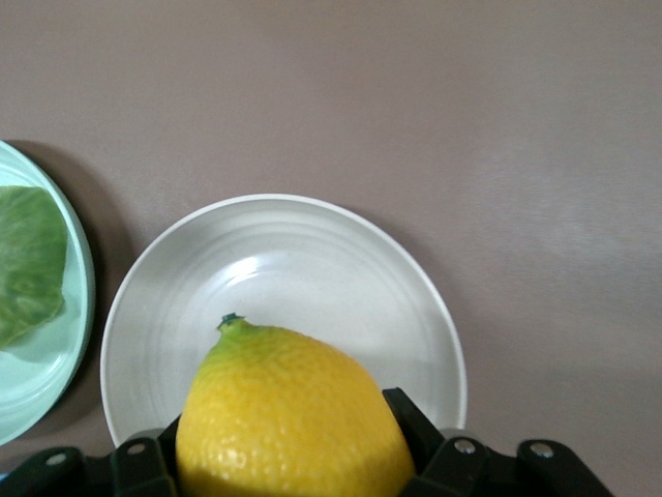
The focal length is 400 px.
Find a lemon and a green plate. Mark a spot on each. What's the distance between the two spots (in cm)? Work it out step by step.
Lemon: pixel (286, 416), depth ≈ 10.4 cm
Green plate: pixel (39, 362), depth ≈ 24.4 cm
Offset in the image plane ≈ 17.0 cm
Depth offset = 24.4 − 10.4 = 14.0 cm
Total distance = √(offset in the image plane² + depth offset²) = √(17.0² + 14.0²) = 22.0 cm
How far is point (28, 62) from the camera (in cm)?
25.9
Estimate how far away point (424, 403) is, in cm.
21.0
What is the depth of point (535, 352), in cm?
21.5
